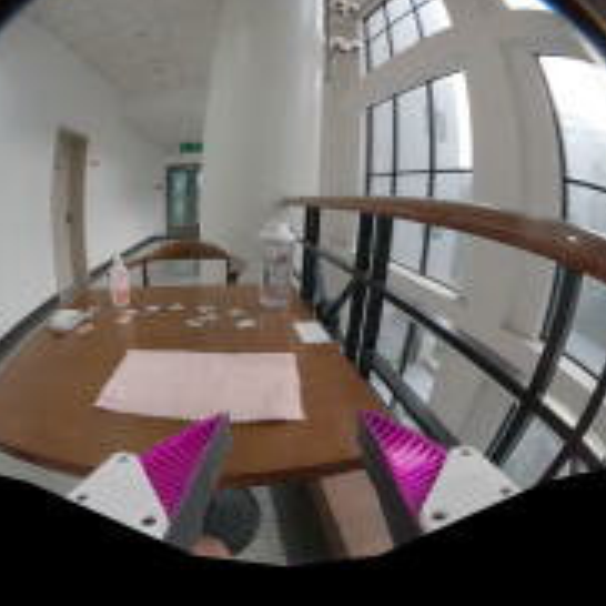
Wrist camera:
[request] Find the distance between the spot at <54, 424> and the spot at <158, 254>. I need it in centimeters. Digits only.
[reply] 121
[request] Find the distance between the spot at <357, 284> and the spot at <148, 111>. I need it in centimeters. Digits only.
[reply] 548
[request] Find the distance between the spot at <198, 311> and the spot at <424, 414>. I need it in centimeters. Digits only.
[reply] 56
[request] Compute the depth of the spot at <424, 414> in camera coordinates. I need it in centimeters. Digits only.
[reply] 52
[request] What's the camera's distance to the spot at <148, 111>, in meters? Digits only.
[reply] 3.88
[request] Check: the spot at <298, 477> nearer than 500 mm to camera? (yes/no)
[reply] Yes.
